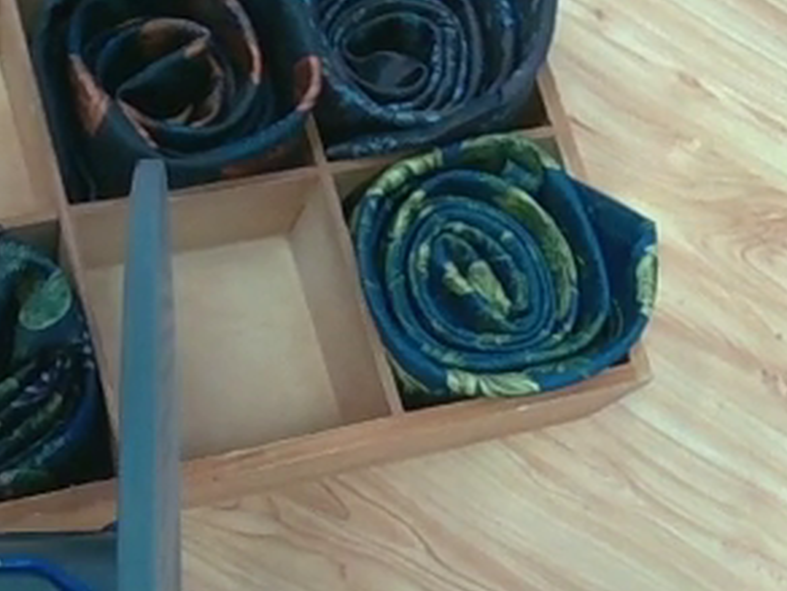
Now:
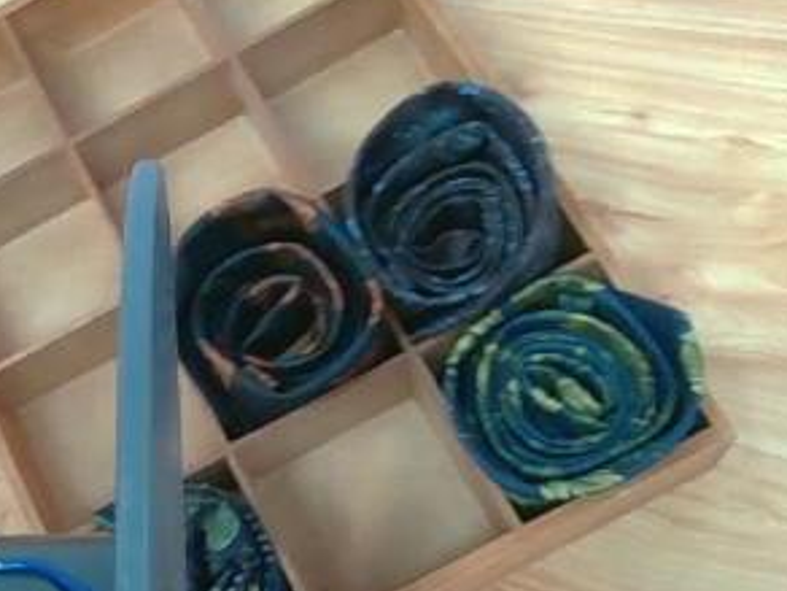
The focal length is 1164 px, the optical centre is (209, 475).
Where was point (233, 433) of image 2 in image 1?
[74, 194]
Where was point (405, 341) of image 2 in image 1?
[320, 153]
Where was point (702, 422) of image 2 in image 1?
[628, 353]
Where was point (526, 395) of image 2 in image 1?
[437, 265]
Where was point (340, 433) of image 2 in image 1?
[194, 247]
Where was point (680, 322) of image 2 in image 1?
[646, 231]
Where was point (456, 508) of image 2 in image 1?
[301, 377]
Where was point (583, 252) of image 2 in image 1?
[542, 123]
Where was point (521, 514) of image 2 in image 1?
[405, 400]
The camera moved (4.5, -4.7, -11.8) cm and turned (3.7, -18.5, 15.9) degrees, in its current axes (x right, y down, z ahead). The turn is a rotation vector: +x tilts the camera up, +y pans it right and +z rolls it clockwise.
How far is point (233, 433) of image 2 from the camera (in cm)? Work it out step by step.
In image 1: (74, 194)
Lens distortion: small
With the camera's turn undone = (74, 194) rotated by (-3.7, 18.5, -15.9) degrees = (387, 266)
Shift in y = 266 - 433 = -167 px
Pixels from centre = 266 - 475 = -209 px
Depth = (focal length * move down - pixels from centre * move ahead) / shift = (1164 * (-4.7) - (-209) * (-11.8)) / (-167) = (-5470.8 - 2466.2) / (-167) = -7937 / (-167) = 47.5 cm
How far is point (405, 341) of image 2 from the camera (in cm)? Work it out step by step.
In image 1: (320, 153)
Lens distortion: small
With the camera's turn undone = (320, 153) rotated by (-3.7, 18.5, -15.9) degrees = (623, 139)
Shift in x = 623 - 405 = 218 px
Pixels from centre = 623 - 209 = 414 px
Depth = (focal length * move right - pixels from centre * move ahead) / shift = (1164 * 4.5 - 414 * (-11.8)) / 218 = (5238 - (-4885.2)) / 218 = 10123.2 / 218 = 46.4 cm
